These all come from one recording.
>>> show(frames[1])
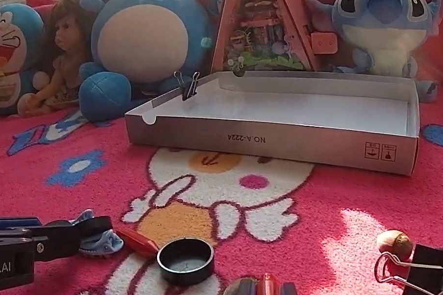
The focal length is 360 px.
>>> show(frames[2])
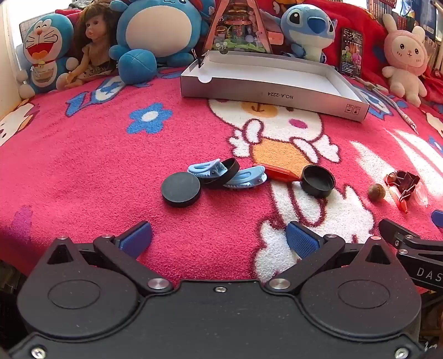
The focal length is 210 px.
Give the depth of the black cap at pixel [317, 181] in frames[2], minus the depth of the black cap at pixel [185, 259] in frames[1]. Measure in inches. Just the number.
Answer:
-1.5
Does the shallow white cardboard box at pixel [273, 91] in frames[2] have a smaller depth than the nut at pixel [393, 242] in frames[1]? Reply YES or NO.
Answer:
NO.
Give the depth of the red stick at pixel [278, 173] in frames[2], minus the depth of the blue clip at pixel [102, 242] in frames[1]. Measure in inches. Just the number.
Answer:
-1.6
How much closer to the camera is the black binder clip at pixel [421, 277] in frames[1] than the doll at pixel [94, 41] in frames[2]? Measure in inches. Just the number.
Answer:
7.5
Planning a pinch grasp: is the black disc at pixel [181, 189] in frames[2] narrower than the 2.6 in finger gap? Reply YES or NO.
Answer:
YES.
